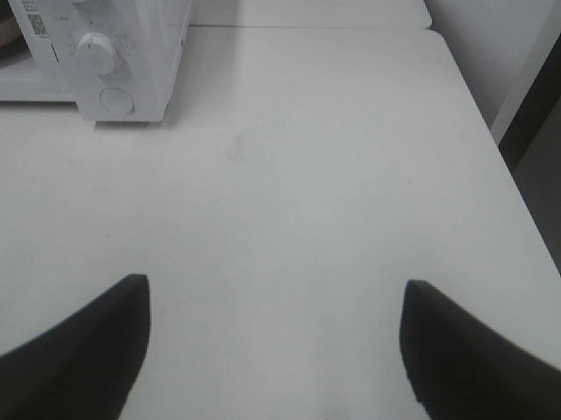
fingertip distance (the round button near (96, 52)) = 39.2 centimetres.
